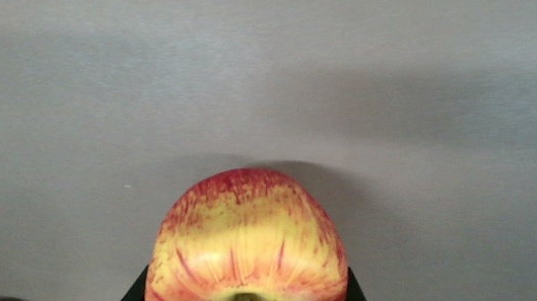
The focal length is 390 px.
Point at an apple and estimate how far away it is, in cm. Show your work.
Location: (246, 280)
Edges: (147, 277), (347, 277)
Apparent size = 347 − 147 = 200 px
True size ≈ 6.3 cm
Depth = focal length × true size ÷ apparent size = 390 × 6.3 ÷ 200 = 12.3 cm
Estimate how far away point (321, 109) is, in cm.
17.2
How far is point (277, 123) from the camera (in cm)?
17.6
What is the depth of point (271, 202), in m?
0.13
